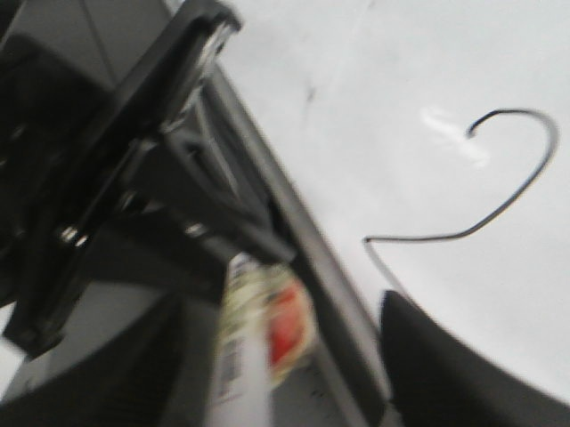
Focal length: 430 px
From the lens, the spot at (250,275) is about 14.7cm away.
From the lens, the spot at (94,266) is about 16.7cm away.
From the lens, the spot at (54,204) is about 16.2cm away.
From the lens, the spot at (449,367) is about 7.8cm away.
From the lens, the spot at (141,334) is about 8.8cm away.
